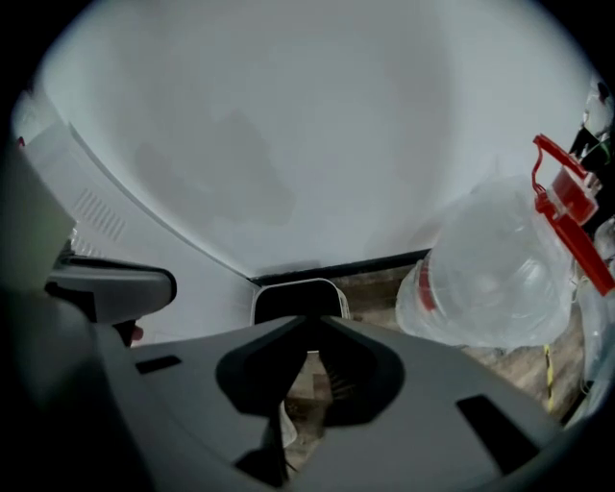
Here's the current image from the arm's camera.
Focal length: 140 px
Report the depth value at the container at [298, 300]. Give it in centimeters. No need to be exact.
About 38 centimeters.
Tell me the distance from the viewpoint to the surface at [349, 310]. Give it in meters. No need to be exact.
About 0.48 meters.
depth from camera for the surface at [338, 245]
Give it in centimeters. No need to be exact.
About 37 centimeters.
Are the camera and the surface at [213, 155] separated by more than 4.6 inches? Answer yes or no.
Yes.
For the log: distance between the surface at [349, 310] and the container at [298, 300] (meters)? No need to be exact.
About 0.21 meters.
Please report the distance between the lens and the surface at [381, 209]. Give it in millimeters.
About 264 millimeters.
